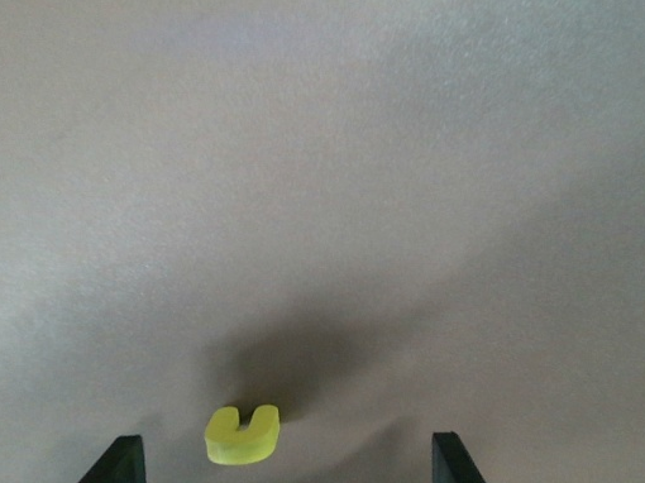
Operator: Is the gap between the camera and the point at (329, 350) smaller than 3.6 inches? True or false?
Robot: false
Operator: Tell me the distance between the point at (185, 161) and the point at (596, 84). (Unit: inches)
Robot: 5.3 inches
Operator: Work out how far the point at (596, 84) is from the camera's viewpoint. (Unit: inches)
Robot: 6.1 inches
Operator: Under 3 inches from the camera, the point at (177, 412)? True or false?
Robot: false
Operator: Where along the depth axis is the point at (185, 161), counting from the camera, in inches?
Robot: 6.6 inches
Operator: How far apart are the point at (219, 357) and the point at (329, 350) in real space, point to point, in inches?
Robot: 1.6 inches
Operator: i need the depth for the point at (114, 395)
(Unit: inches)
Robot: 7.1 inches
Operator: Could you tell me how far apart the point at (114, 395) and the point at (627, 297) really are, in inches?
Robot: 7.4 inches
